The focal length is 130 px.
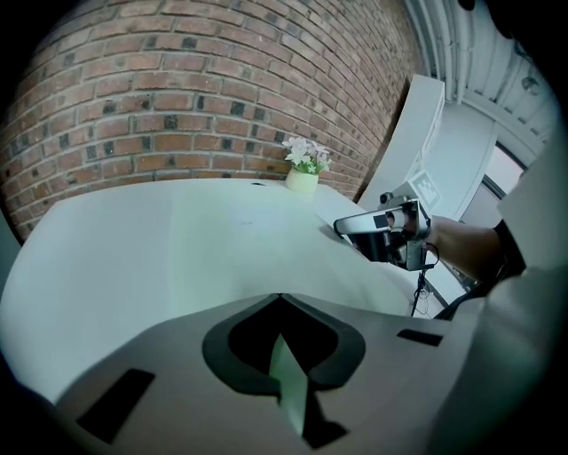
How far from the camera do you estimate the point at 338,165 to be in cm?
75.6

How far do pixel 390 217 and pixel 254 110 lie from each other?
48.0 centimetres

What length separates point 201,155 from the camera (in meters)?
0.359

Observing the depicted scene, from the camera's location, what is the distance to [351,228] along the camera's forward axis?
7.05 inches

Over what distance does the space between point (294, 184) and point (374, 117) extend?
0.817 m

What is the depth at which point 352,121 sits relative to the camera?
57.5 centimetres

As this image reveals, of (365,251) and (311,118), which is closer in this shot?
(365,251)

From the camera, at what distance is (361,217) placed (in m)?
0.173

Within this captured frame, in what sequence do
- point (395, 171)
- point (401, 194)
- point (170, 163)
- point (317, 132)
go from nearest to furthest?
point (401, 194) < point (170, 163) < point (317, 132) < point (395, 171)

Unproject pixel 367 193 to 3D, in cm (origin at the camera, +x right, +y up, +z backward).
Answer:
(74.6, 29.1, -102.8)

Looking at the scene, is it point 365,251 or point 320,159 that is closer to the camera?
point 365,251

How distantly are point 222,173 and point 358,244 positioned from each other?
46.6cm

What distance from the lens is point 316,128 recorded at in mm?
509

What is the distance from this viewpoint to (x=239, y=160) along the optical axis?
1.441 feet

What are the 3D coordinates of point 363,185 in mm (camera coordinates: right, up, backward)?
(763, 389, -1110)

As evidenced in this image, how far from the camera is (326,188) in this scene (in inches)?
26.66

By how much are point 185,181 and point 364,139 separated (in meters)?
1.036

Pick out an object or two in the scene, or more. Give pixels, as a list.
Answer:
- thin green sheet [288,383]
